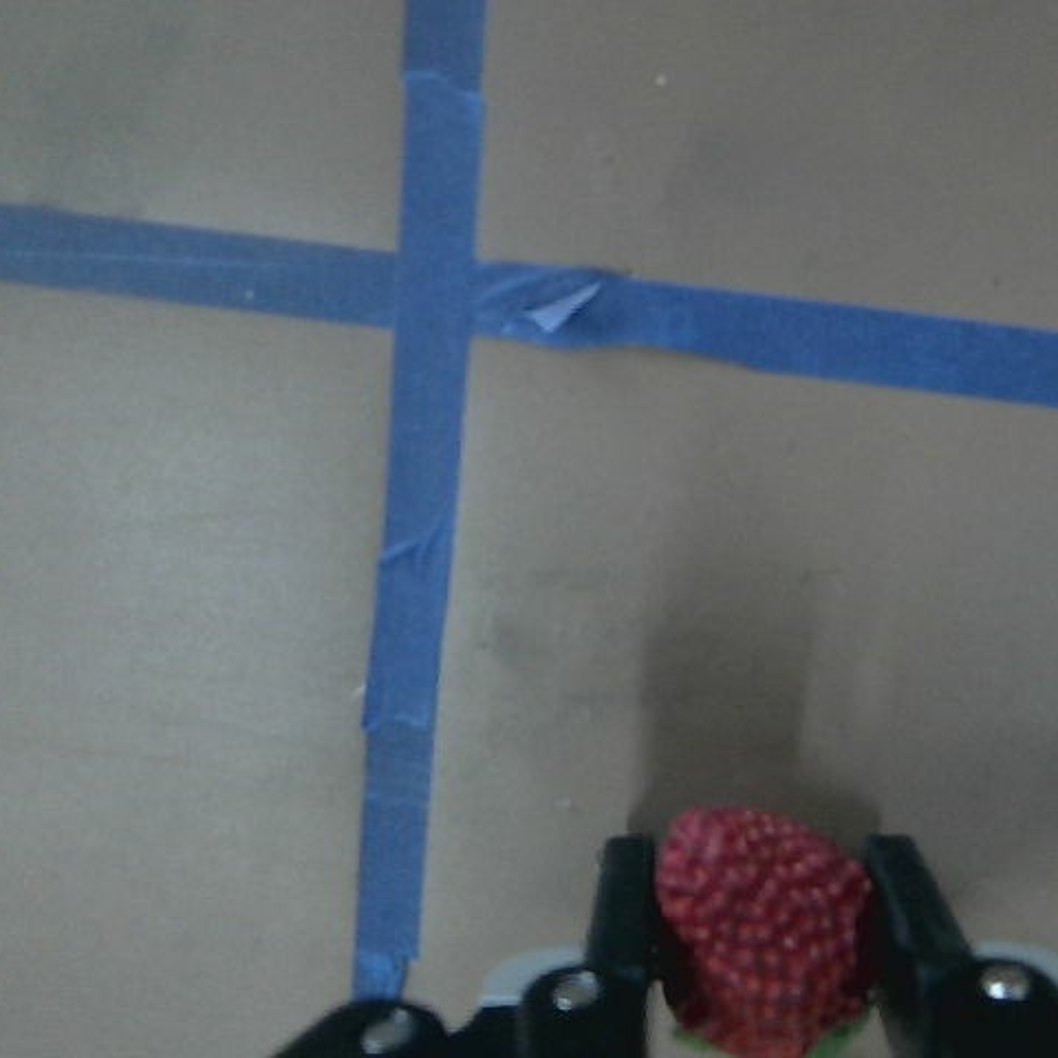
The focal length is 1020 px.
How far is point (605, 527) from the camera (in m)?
0.143
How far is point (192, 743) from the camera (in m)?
0.152
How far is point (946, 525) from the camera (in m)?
0.143
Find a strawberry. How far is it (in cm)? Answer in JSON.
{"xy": [761, 902], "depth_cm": 13.3}
